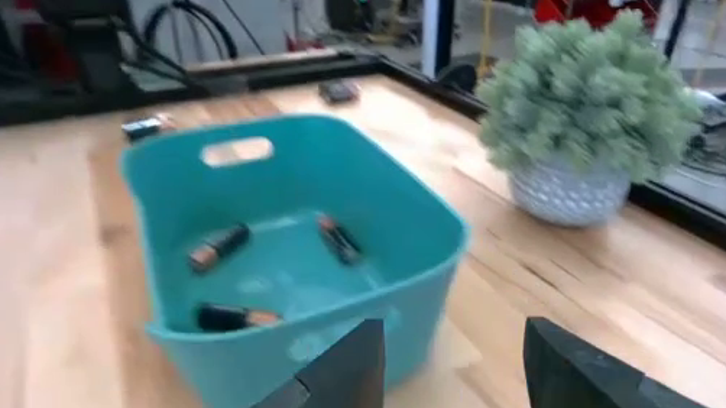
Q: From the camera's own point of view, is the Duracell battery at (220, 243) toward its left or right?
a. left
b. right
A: a
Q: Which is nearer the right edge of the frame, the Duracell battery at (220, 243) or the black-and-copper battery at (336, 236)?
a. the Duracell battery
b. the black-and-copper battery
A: b
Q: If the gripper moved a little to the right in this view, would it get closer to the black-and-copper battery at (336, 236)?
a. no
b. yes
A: a
